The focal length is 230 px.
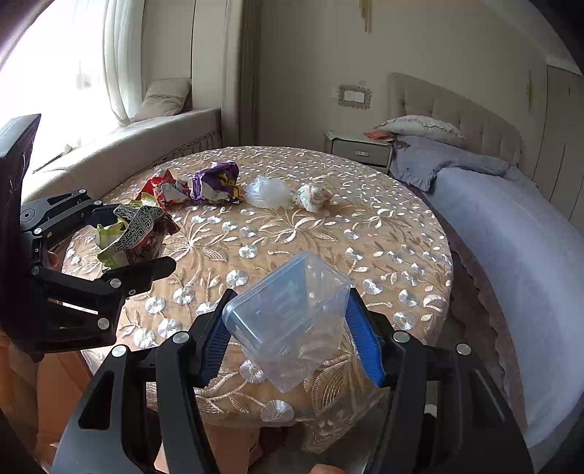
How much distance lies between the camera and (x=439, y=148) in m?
1.13

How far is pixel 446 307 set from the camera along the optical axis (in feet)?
0.72

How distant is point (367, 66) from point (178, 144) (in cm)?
157.9

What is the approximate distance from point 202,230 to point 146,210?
0.629 feet

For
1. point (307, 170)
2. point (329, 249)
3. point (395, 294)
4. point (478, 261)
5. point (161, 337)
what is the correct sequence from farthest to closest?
point (478, 261), point (307, 170), point (329, 249), point (395, 294), point (161, 337)

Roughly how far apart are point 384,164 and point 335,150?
15.50 inches

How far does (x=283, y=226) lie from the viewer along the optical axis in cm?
33.2

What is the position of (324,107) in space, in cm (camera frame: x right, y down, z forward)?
(27.5, -108.5, 159.3)

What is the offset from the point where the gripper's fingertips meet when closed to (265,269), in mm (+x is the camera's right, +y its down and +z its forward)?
(-31, -2, 130)

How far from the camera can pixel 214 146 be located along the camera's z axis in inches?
45.84

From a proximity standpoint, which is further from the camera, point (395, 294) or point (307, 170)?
point (307, 170)

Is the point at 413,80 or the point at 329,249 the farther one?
the point at 413,80

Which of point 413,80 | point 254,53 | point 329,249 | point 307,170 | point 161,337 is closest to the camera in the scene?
point 161,337

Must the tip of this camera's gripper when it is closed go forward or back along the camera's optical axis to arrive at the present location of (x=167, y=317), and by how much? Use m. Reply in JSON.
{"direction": "forward", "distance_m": 0.064}

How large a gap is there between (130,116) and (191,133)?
0.84m

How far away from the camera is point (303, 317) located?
0.08 metres

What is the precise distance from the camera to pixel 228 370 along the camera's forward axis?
0.15 m

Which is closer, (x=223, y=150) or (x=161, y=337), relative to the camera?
(x=161, y=337)

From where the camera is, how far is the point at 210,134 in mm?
1110

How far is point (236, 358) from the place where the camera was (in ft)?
0.54

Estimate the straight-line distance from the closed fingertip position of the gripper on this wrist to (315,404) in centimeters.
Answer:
8.9

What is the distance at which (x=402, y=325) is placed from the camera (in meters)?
0.19

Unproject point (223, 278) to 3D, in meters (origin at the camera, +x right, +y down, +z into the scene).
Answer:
(-0.076, 0.043, 0.244)

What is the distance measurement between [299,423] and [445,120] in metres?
2.21

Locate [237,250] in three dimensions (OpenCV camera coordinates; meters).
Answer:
(-0.069, 0.013, 0.284)

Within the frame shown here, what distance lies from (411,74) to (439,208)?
1341 millimetres

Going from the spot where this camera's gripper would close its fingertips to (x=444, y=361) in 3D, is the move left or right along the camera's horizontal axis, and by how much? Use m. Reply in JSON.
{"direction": "right", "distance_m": 0.052}
